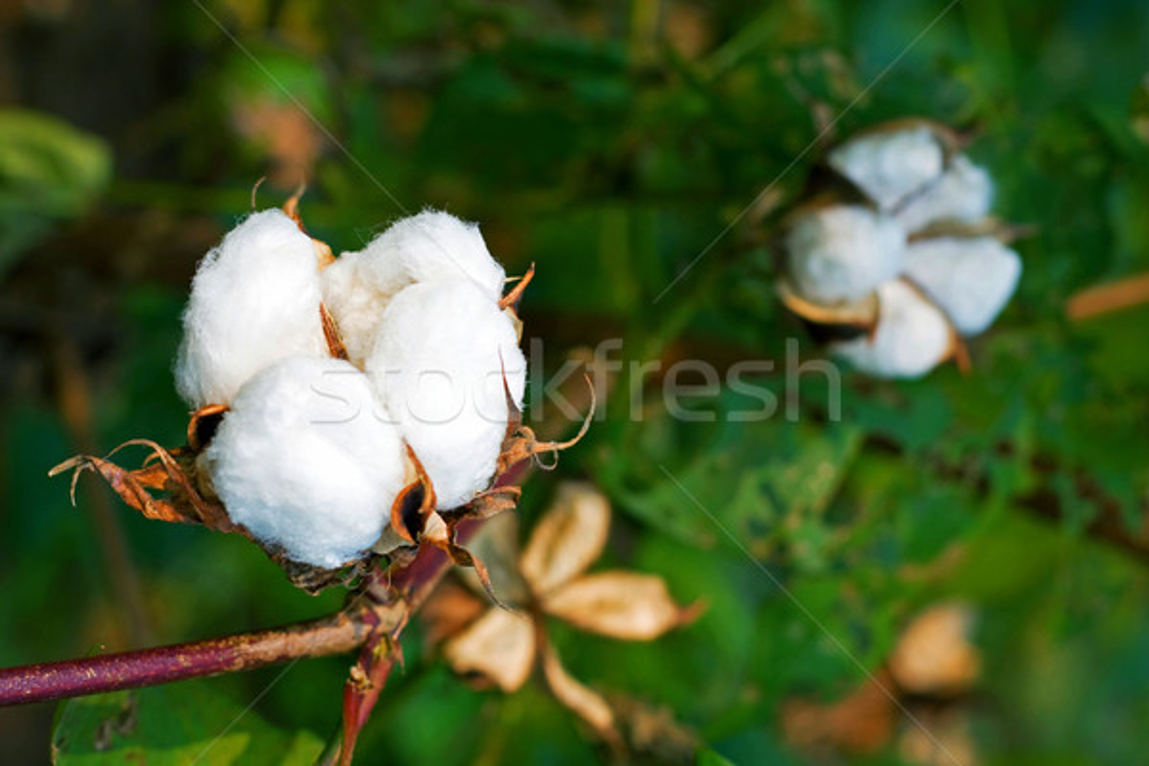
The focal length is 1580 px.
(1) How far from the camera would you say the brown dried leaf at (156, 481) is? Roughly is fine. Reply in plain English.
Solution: By my estimate, the brown dried leaf at (156, 481) is 283 mm from the camera.
